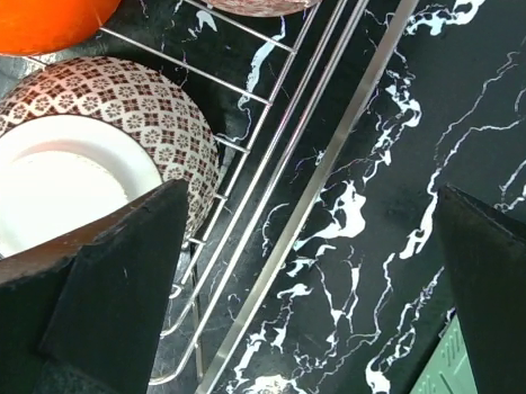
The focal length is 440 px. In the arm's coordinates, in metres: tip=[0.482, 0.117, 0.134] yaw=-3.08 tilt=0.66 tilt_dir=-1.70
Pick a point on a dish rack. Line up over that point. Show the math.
Dish rack: at (283, 137)
Where the gripper would land: (280, 126)
Gap right in the image ≈ 0.002 m
Gap up in the image ≈ -0.007 m
Image right, in the arm's axes = (cos(yaw), sin(yaw)) = (cos(-3.08), sin(-3.08)) = (-0.998, -0.062)
Image up, in the arm's axes = (-sin(yaw), cos(yaw)) = (0.062, -0.998)
Move = gap right * image right + gap up * image up = 0.002 * (-0.998, -0.062) + (-0.007) * (0.062, -0.998) = (-0.002, 0.007) m
Target = tip + move = (0.482, 0.117) + (-0.002, 0.007) = (0.480, 0.124) m
Length of the move = sqrt((-0.002)^2 + 0.007^2) = 0.007 m
Lined up before moving (within 0.02 m)? 0.007 < 0.02, so yes
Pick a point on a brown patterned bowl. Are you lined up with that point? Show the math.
Brown patterned bowl: at (90, 132)
Where the gripper would land: (280, 126)
Gap right in the image ≈ -0.081 m
Gap up in the image ≈ 0.016 m
Image right, in the arm's axes = (cos(yaw), sin(yaw)) = (cos(-3.08), sin(-3.08)) = (-0.998, -0.062)
Image up, in the arm's axes = (-sin(yaw), cos(yaw)) = (0.062, -0.998)
Move = gap right * image right + gap up * image up = -0.081 * (-0.998, -0.062) + 0.016 * (0.062, -0.998) = (0.082, -0.011) m
Target = tip + move = (0.482, 0.117) + (0.082, -0.011) = (0.564, 0.106) m
Length of the move = sqrt(0.082^2 + (-0.011)^2) = 0.083 m
Lined up (within 0.02 m)? 0.083 >= 0.02, so no
